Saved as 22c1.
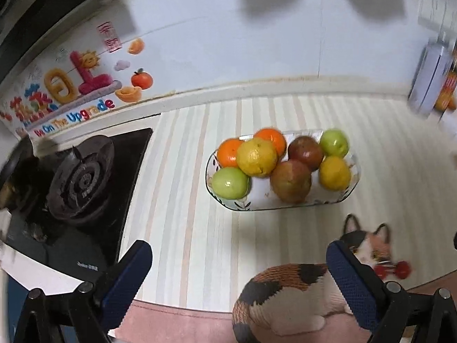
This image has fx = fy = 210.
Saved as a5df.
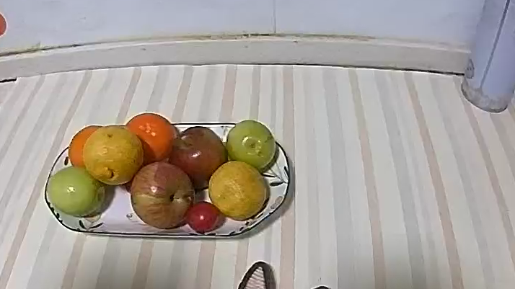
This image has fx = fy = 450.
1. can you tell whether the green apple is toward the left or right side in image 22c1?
Right
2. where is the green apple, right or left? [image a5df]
Left
